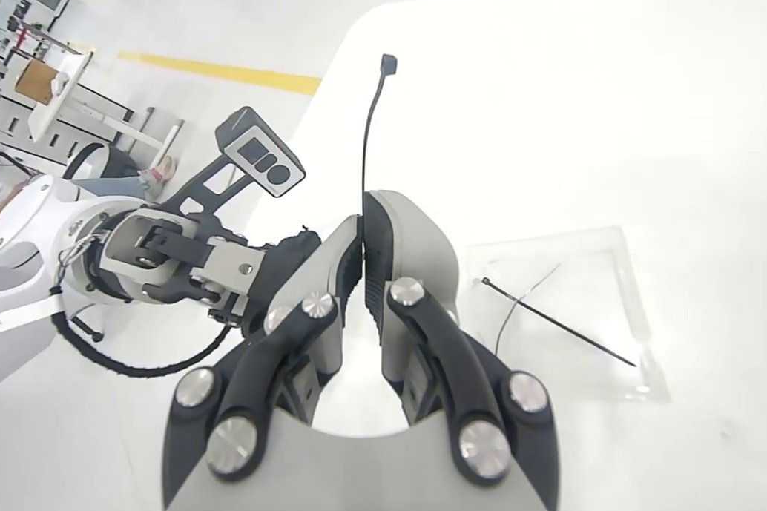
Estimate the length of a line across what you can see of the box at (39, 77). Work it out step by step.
True size ≈ 23.5 cm
Opposite edges: (30, 98), (46, 64)
Size in pixels = √((46 - 30)² + (98 - 64)²) = 38 px
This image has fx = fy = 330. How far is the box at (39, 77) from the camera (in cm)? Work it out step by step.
Depth = focal length × true size / size in pixels = 330 × 23.5 / 38 = 204.1 cm
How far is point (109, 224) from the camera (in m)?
0.211
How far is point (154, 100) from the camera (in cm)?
294.3
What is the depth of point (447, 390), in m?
0.066
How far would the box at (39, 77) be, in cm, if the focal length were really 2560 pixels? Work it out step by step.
Depth = focal length × true size / size in pixels = 2560 × 23.5 / 38 = 1583.2 cm
